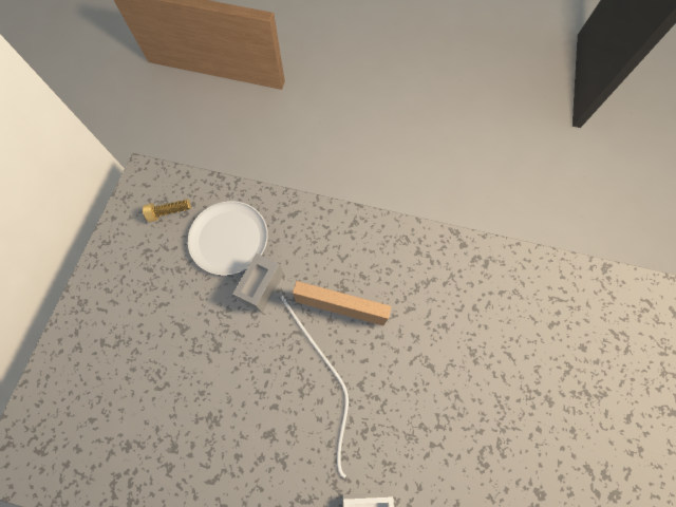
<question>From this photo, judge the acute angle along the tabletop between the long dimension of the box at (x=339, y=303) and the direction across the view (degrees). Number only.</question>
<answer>15</answer>
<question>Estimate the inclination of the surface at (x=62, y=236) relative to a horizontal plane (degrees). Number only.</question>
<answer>90</answer>
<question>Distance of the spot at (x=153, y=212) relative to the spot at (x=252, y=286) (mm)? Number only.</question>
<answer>227</answer>
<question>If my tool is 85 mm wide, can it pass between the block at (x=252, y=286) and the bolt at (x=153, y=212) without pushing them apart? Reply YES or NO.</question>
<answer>YES</answer>
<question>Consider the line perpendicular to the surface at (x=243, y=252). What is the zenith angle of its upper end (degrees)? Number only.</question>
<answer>0</answer>
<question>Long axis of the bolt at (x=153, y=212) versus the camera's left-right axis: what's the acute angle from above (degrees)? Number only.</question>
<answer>15</answer>
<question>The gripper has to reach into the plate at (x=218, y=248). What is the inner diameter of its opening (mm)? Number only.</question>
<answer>132</answer>
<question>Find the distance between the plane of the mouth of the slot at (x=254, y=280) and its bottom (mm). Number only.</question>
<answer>17</answer>
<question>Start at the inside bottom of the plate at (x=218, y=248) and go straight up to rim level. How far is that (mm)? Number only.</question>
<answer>11</answer>
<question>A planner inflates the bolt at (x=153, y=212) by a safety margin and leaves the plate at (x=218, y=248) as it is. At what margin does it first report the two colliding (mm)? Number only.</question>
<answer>20</answer>
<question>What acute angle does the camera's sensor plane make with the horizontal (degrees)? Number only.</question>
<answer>20</answer>
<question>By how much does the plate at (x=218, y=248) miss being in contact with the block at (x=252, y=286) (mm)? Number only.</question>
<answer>6</answer>
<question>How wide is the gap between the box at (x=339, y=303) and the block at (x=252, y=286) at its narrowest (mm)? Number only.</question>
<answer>38</answer>
